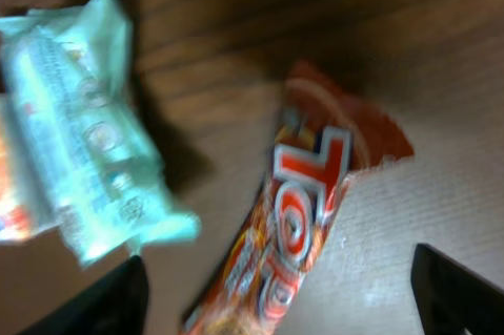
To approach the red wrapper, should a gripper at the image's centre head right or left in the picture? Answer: right
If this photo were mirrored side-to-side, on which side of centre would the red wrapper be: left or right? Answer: left
